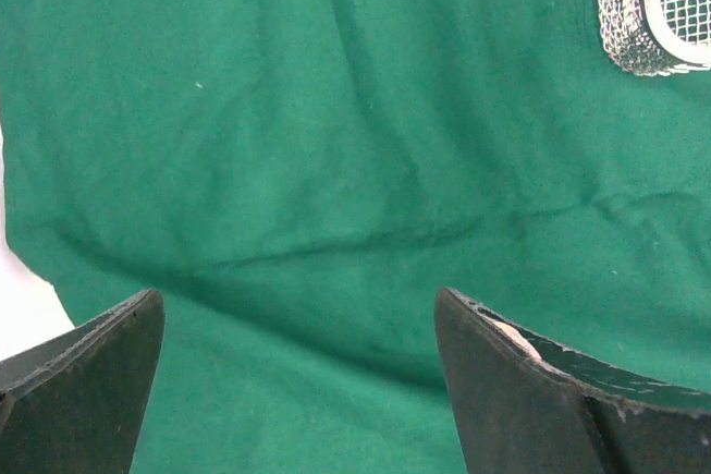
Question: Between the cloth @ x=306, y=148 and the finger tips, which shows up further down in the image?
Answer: the finger tips

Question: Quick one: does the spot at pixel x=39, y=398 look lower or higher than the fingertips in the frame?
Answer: lower

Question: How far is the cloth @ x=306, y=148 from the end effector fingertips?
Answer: 18.3cm

